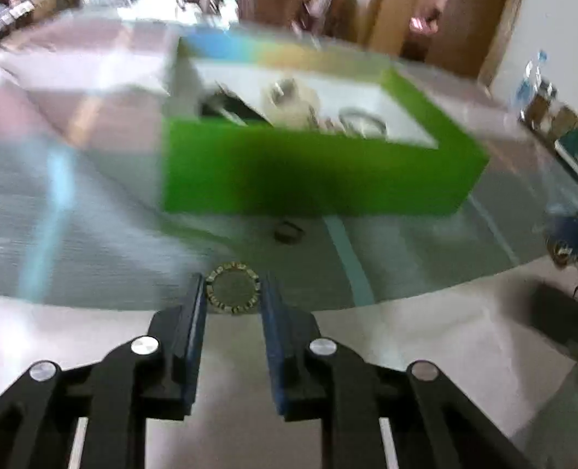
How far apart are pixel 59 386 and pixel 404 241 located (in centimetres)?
25.4

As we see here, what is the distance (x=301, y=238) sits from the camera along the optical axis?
0.771ft

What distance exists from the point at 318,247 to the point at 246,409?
4.79 inches

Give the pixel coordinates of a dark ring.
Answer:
(289, 232)

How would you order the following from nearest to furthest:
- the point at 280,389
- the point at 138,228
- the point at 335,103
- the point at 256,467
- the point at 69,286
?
the point at 280,389, the point at 256,467, the point at 69,286, the point at 138,228, the point at 335,103

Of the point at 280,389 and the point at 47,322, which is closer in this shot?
the point at 280,389

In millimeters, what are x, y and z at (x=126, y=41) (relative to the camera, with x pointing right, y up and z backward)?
(-250, 304, -422)

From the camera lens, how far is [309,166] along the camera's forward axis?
8.33 inches

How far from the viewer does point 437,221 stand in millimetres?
299

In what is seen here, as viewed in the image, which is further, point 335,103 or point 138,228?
point 335,103

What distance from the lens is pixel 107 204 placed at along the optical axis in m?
0.20

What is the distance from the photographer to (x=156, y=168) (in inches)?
9.50

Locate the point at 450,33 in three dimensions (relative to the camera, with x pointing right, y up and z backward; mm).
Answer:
(1724, 1902, -2644)

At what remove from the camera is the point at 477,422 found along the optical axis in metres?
0.06

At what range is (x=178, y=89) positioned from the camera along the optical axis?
0.32 metres

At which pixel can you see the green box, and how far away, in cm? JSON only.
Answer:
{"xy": [319, 174], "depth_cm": 22.0}

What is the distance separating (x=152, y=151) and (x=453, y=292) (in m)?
0.27

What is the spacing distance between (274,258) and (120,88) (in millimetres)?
267

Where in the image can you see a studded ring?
(232, 288)

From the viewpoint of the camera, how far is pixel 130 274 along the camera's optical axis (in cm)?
17.6
